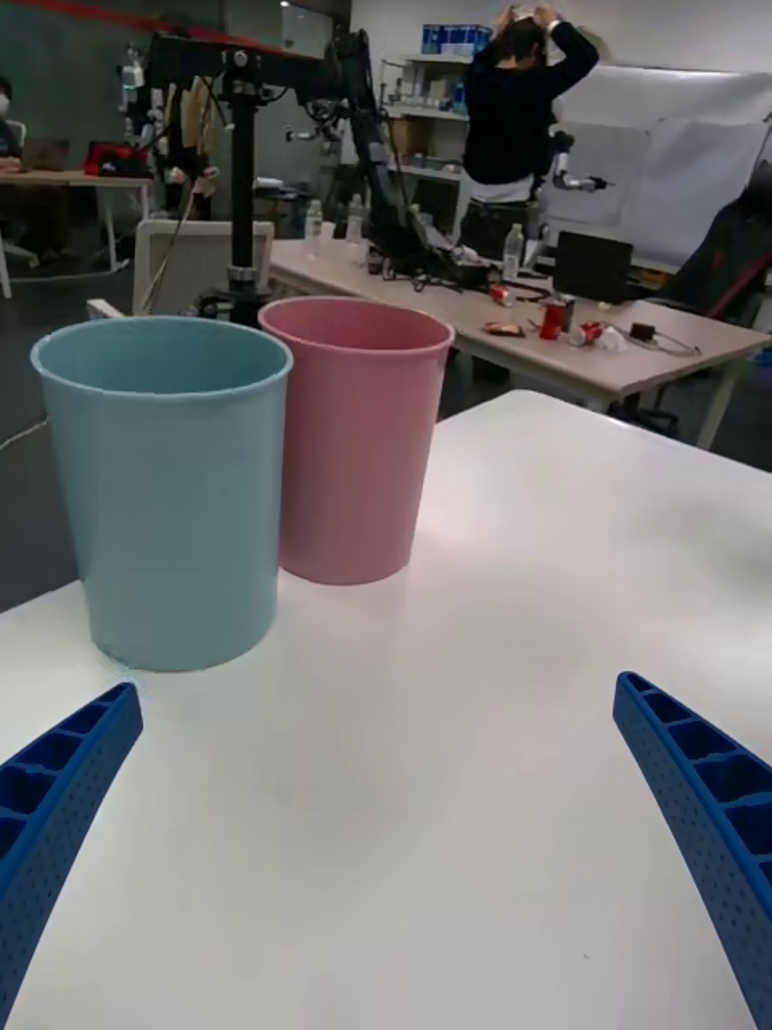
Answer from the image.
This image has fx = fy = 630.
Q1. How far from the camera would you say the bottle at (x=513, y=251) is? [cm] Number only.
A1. 243.7

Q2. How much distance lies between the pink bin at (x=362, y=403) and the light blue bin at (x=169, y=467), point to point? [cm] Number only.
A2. 16.5

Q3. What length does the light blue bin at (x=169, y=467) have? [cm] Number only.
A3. 26.5

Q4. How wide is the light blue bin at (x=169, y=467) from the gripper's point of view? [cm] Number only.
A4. 14.2

